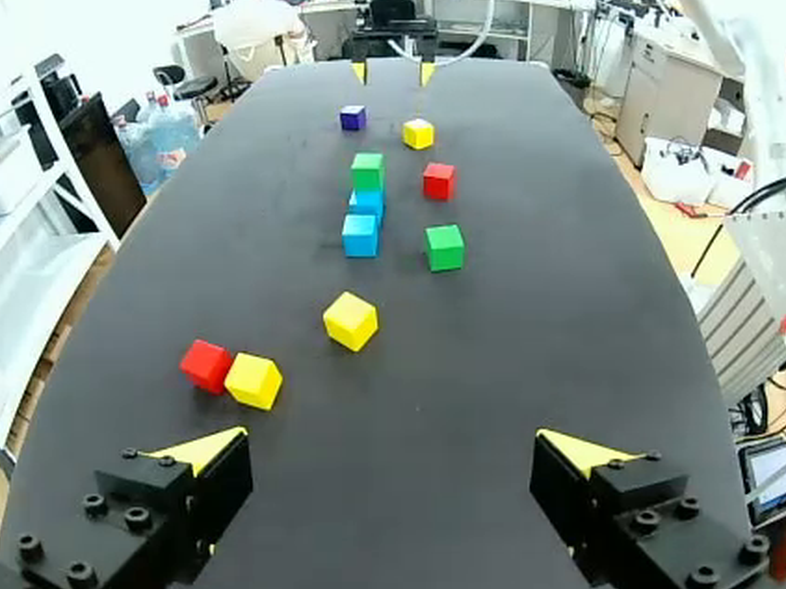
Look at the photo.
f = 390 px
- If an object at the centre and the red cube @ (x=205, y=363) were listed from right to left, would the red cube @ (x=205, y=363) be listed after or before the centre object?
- After
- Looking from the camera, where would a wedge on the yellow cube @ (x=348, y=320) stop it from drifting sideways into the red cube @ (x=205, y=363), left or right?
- Left
